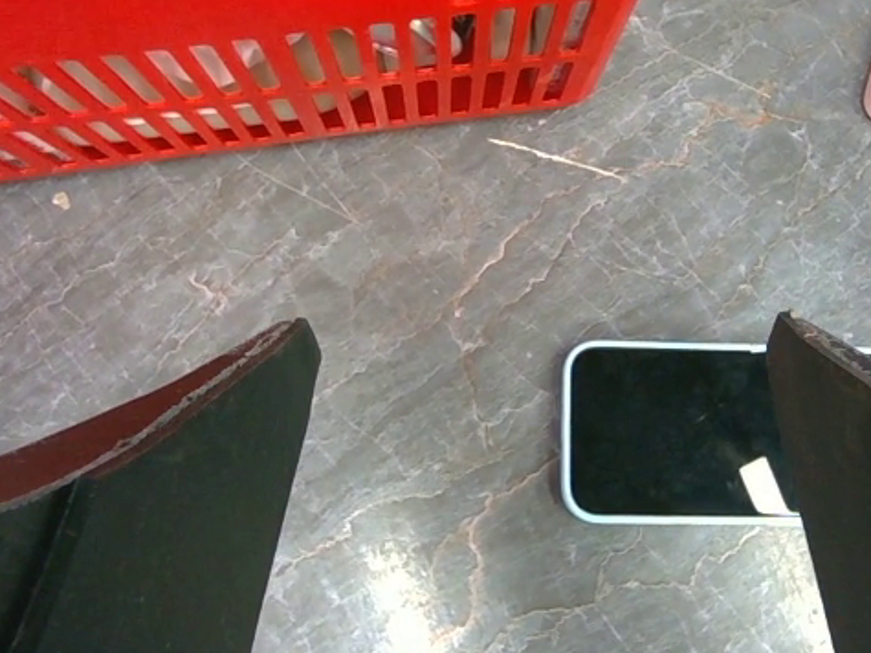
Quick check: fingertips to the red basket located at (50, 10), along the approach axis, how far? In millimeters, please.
Around 124mm.
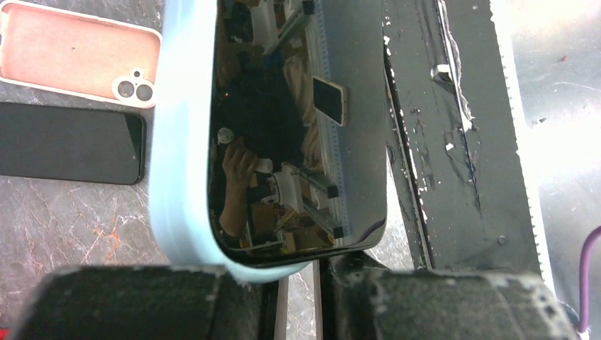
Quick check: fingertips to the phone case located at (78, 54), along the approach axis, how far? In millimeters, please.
Around 194mm.
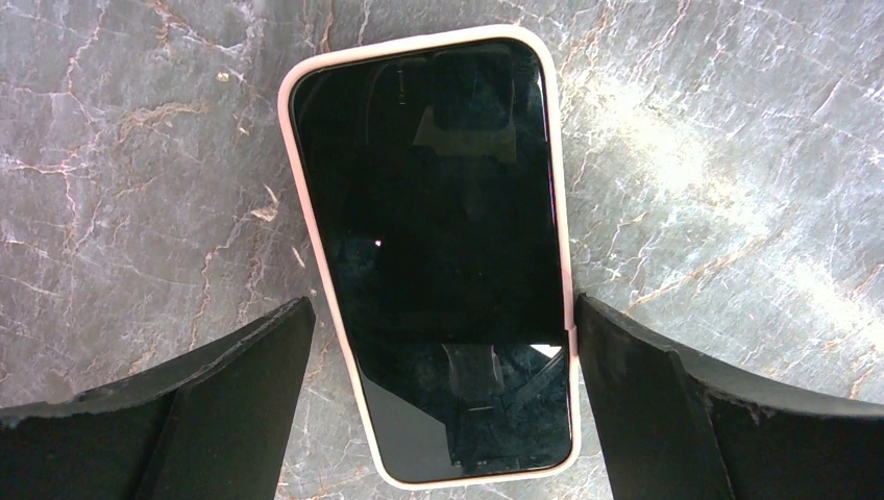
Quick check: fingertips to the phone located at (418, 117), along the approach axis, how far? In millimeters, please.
Around 29mm.
